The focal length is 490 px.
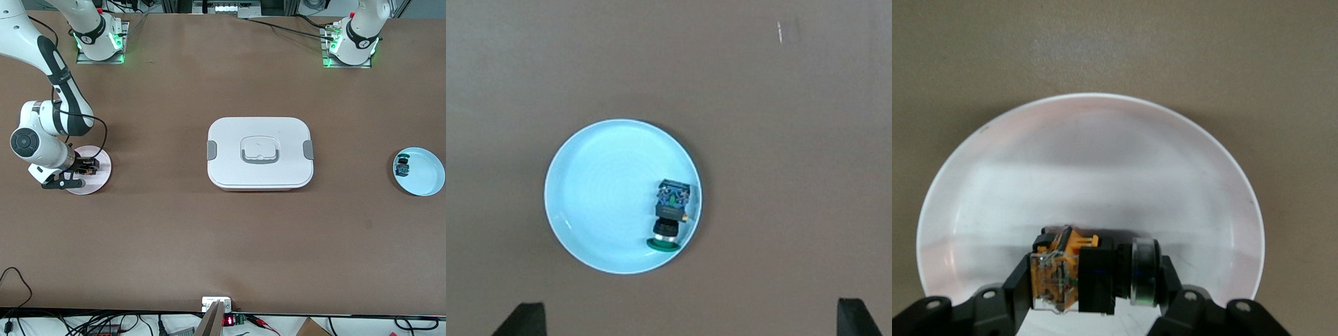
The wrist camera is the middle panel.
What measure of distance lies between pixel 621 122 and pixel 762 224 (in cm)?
20.8

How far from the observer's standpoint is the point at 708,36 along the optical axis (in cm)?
56.0

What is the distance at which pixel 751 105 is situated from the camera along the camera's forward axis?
56.8cm

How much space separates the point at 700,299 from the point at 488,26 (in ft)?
1.354

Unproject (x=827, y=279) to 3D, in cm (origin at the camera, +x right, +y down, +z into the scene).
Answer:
(19.3, 13.5, 59.4)

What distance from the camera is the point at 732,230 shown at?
59.8cm

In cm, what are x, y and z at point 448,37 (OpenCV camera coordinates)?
(-26.0, -15.5, 60.1)

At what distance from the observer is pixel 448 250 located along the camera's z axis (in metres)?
0.649

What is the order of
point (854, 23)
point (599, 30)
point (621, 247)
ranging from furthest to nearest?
point (621, 247) > point (599, 30) > point (854, 23)

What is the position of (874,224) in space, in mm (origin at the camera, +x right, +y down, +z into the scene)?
(247, 68, 575)

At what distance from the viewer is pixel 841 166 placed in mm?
567

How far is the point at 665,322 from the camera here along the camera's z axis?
629mm

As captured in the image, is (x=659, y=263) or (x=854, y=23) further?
(x=659, y=263)

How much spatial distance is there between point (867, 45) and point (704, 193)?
0.259 metres

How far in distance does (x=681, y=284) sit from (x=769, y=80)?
10.57 inches

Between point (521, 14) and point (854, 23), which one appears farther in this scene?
point (521, 14)

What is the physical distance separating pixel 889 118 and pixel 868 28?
4.26 inches

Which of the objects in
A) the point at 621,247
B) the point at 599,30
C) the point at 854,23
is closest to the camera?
the point at 854,23

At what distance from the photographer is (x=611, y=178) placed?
0.604 metres

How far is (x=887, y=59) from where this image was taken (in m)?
0.538

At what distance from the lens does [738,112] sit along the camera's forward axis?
572mm

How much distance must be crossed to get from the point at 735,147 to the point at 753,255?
134 mm

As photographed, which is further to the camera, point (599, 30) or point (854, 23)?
point (599, 30)
